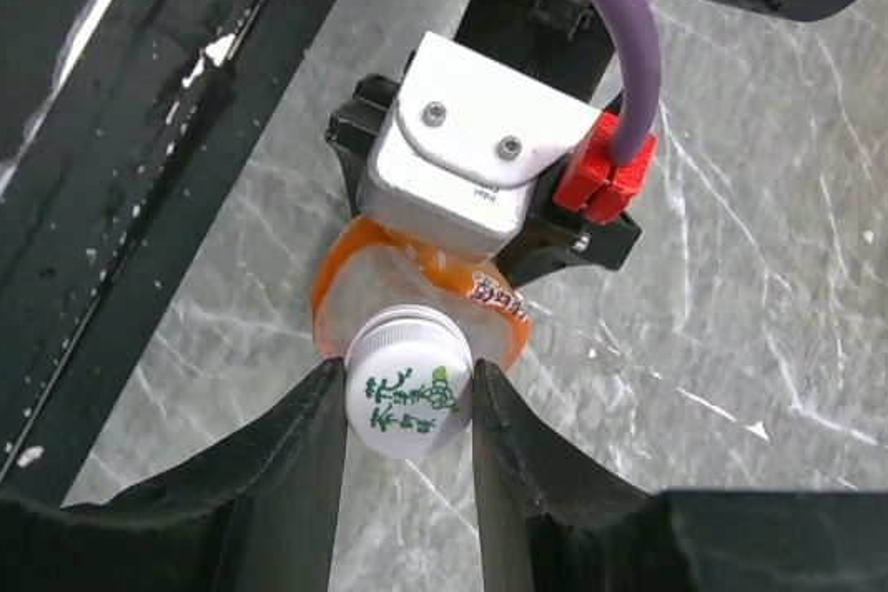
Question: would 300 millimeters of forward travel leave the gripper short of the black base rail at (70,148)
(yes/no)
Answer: No.

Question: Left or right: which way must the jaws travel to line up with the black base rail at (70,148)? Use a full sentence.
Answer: To center on the black base rail at (70,148), the arm must translate left.

